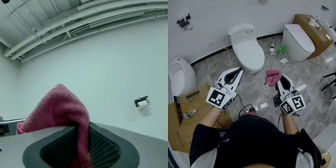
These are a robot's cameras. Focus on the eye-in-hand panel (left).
Estimate the distance from the camera to the surface at (140, 100). Answer in m. Digits only. 1.032
How far does the camera sit from the surface at (66, 43) (m)? Digits only. 1.783
What's farther from the viewpoint: the surface at (152, 91) or the cloth @ (65, 116)? surface at (152, 91)
The surface at (149, 67) is how far from the camera (m)? Digits only. 1.183
Straight-line distance, the surface at (66, 43) to the cloth @ (65, 116) (m)? Digits only. 1.947
camera to the surface at (152, 132) distance pls
Answer in m. Digits only. 0.940
how far away is the surface at (5, 82) from the camera in this shot
Answer in m. Digits only. 1.499
What's the z-distance of the surface at (50, 23) from the camera (m)? Digits only. 1.430
